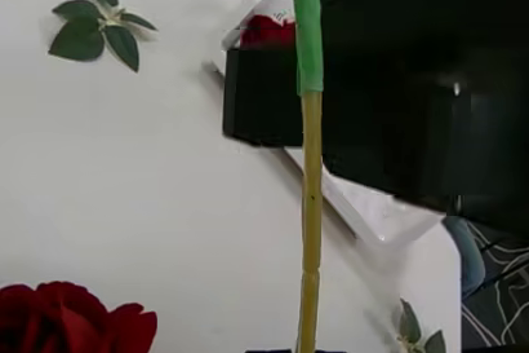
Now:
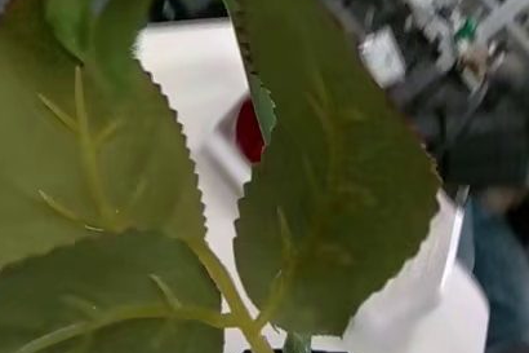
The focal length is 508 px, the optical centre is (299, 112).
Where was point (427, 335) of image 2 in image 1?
[415, 265]
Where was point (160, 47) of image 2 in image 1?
out of view
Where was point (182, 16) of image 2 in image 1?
out of view
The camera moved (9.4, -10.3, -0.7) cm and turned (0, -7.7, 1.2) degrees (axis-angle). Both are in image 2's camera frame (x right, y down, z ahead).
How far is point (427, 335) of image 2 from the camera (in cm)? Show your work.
Match in image 1: (415, 265)
Lens distortion: small
With the camera's turn undone = (415, 265) rotated by (0, 7.7, -1.2) degrees = (493, 268)
Shift in y = 268 - 335 = -67 px
Pixels from centre = 268 - 112 = 156 px
Depth = (focal length * move down - pixels from centre * move ahead) / shift = (508 * (-10.3) - 156 * (-0.7)) / (-67) = (-5232.4 - (-109.2)) / (-67) = -5123.2 / (-67) = 76.5 cm
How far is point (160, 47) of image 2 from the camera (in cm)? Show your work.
Match in image 1: out of view, so can't triangulate
Depth ≈ 75.5 cm
